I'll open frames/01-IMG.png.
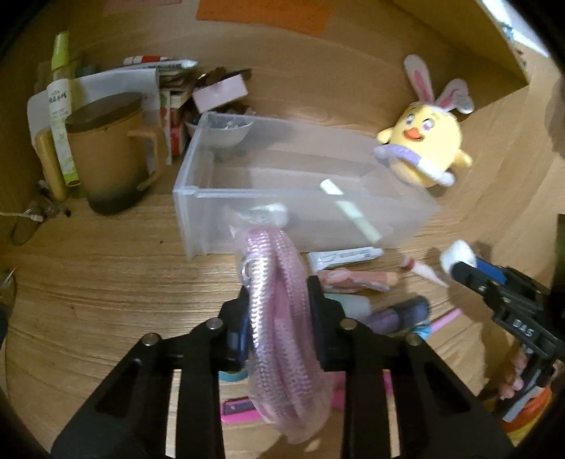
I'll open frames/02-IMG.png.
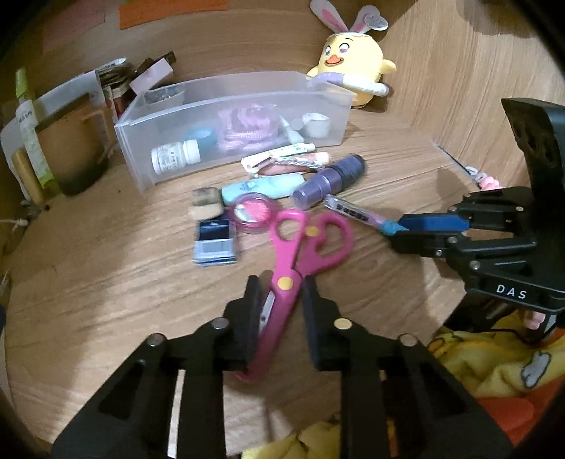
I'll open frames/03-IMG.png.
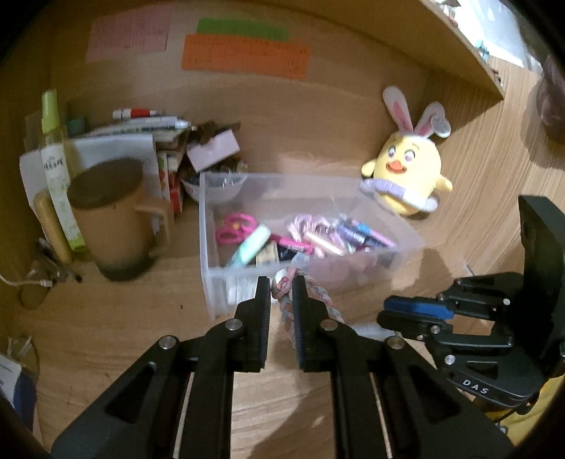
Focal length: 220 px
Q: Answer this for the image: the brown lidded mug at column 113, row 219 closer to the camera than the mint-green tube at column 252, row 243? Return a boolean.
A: True
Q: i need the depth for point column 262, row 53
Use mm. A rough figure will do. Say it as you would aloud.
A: Two hundred sixty-three millimetres
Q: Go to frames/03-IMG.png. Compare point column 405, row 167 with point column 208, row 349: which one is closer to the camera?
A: Point column 208, row 349
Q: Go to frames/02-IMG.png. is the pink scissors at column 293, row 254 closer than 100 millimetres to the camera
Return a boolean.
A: False
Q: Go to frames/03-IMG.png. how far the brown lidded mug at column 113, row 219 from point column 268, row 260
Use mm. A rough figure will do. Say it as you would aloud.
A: One hundred sixty millimetres
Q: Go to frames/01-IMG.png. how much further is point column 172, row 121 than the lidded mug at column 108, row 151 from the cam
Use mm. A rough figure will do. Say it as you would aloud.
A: Eighty-nine millimetres
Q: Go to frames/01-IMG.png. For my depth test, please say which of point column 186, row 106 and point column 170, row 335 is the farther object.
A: Point column 186, row 106
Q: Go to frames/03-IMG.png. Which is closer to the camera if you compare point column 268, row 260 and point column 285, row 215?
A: Point column 268, row 260
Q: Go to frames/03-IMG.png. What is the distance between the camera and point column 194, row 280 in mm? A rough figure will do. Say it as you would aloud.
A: Two hundred twenty-seven millimetres
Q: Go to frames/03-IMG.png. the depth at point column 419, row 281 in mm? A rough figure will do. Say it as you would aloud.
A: Two hundred eighty-two millimetres
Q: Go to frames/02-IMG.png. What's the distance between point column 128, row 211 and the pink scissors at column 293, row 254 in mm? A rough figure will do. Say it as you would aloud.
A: One hundred sixty millimetres
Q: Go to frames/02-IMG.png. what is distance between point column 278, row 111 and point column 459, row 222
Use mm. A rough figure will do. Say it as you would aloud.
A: One hundred ninety-two millimetres
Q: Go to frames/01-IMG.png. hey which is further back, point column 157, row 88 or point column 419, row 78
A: Point column 419, row 78
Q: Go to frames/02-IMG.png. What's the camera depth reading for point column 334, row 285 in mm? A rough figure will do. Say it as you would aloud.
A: One hundred thirty-five millimetres
